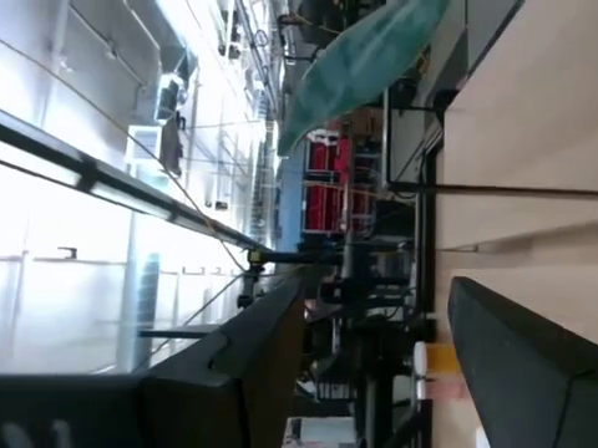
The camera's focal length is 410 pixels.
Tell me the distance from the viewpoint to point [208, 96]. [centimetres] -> 290.3
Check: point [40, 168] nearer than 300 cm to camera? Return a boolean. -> True
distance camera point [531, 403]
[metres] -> 0.062
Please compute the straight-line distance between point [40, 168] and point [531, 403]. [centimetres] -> 174.0
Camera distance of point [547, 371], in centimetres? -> 5.8
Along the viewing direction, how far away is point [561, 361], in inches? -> 2.2
